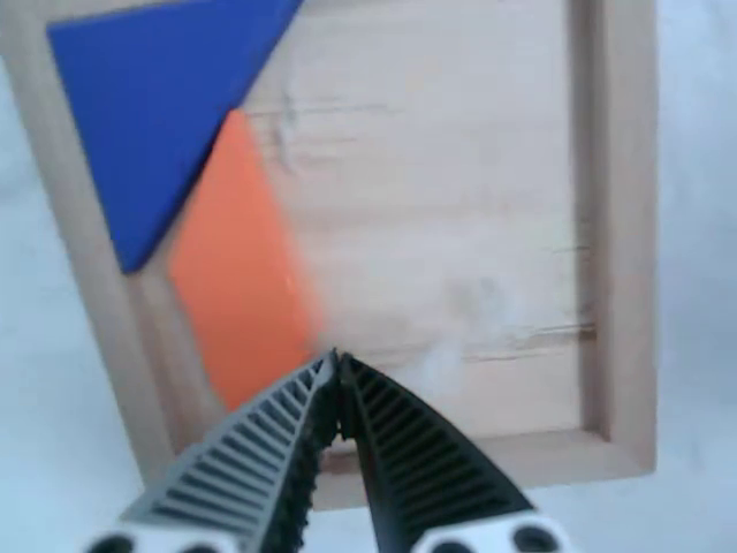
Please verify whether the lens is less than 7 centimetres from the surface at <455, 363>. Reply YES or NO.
NO
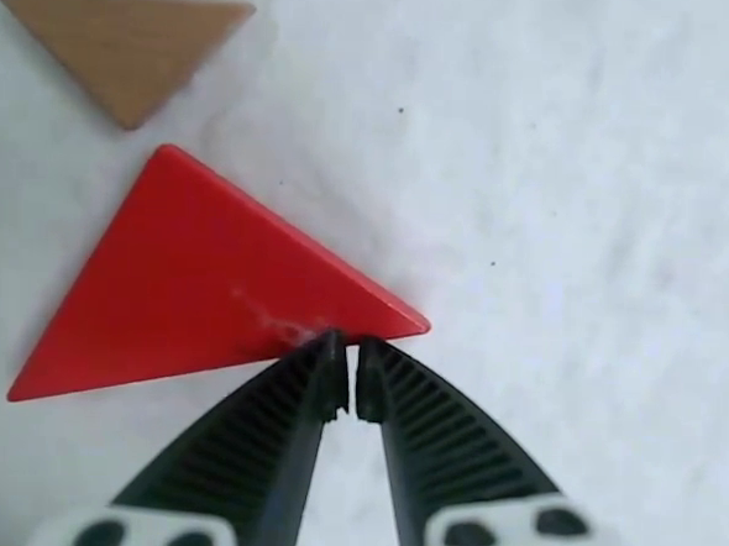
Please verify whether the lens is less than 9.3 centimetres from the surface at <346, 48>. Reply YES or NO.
NO
